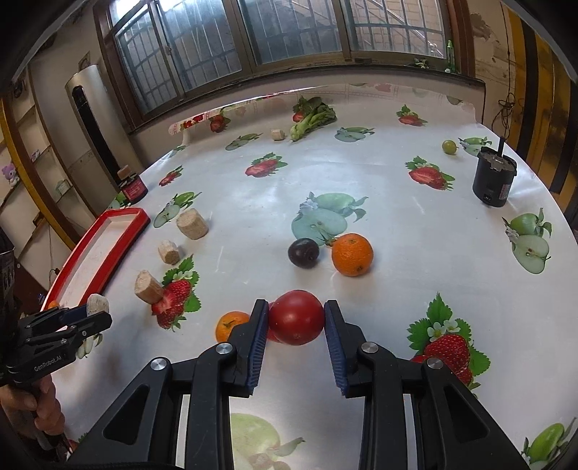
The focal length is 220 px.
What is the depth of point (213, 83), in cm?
121.2
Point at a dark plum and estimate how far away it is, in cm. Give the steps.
Pixel: (303, 252)
Edge pixels: (288, 249), (318, 256)
Apparent size = √((318 - 288)² + (256 - 249)²) = 31 px
Physical size ≈ 2.9 cm
Depth = focal length × physical size / apparent size = 220 × 2.9 / 31 = 20.6 cm
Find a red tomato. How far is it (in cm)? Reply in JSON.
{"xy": [296, 317], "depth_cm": 11.1}
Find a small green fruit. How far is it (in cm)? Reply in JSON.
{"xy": [449, 147], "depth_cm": 29.2}
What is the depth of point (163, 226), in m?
0.318
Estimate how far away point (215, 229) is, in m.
0.278
